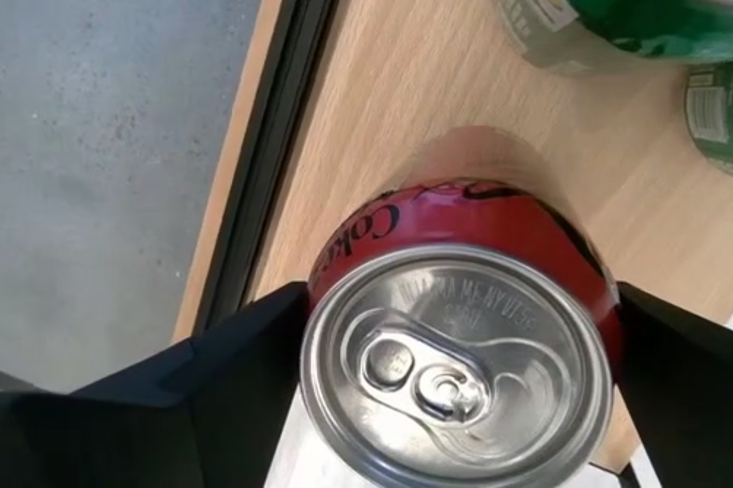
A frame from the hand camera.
Query: How far are the fingers' ends from the can at x=462, y=347?
Result: 2.9 centimetres
